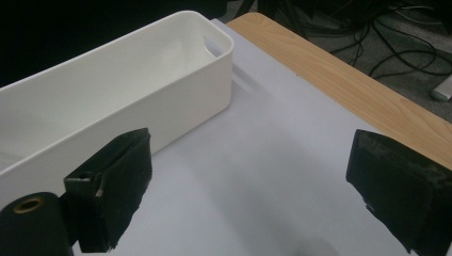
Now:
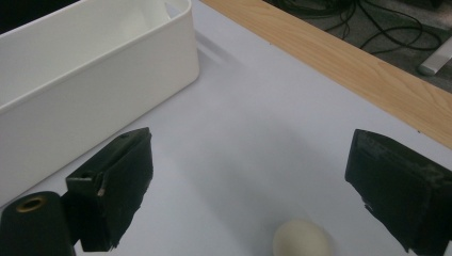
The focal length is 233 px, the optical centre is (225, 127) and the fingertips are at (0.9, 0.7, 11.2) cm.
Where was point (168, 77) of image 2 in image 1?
[204, 106]
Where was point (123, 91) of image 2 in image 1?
[164, 119]
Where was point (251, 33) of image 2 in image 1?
[278, 63]
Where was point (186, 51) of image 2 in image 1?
[223, 84]
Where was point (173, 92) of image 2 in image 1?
[205, 118]
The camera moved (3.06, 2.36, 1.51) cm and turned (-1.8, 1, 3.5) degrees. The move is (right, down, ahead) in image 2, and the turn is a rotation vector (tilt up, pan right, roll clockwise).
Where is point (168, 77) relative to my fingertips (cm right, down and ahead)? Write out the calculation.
In image 1: (204, 106)
Lens distortion: small
Without the rotation = (204, 106) rotated by (1.8, -1, -3.5) degrees = (198, 100)
Disparity in x = 198 - 168 = 30 px
Pixels from centre = 198 - 225 = -27 px
Depth = (focal length × move right - pixels from centre × move ahead) / disparity = (233 × 3.06 - (-27) × 1.51) / 30 = (712.98 - (-40.77)) / 30 = 753.75 / 30 = 25.1 cm
Right of the camera = (x - centre x) × depth / focal length = (168 - 225) × 25.1 / 233 = -6.1 cm
Down from the camera = (y - centre y) × depth / focal length = (77 - 127) × 25.1 / 233 = -5.4 cm
Offset = (right, down, depth) - fingertips = (-6.1, -5.4, 25.1) - (0.9, 0.7, 11.2) = (-7.0, -6.1, 13.9) cm
Between the fingers? no
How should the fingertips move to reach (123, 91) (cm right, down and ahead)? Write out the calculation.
In image 1: (164, 119)
Lens distortion: small
Without the rotation = (164, 119) rotated by (1.8, -1, -3.5) degrees = (159, 115)
Disparity in x = 159 - 123 = 36 px
Pixels from centre = 159 - 225 = -66 px
Depth = (focal length × move right - pixels from centre × move ahead) / disparity = (233 × 3.06 - (-66) × 1.51) / 36 = (712.98 - (-99.66)) / 36 = 812.64 / 36 = 22.6 cm
Right of the camera ≈ -10.0 cm
Down from the camera ≈ -3.6 cm
Offset = (right, down, depth) - fingertips = (-10.0, -3.6, 22.6) - (0.9, 0.7, 11.2) = (-10.9, -4.3, 11.4) cm
Between the fingers? no
